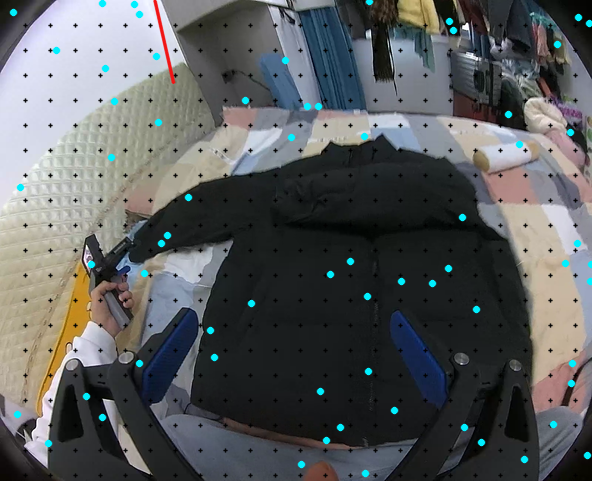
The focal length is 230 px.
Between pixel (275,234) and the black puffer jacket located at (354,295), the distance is 8.4 in.
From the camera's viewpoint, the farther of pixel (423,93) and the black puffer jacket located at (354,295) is pixel (423,93).
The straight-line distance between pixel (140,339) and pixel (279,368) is 14.8 in.
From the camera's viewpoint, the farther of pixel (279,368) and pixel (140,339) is pixel (140,339).
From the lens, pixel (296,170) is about 23.5 in away.
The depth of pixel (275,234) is 18.4 in.
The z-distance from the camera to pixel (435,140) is 24.3 in.
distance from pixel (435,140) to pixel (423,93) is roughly 69.7 in
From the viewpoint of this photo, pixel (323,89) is 72.4 in away.
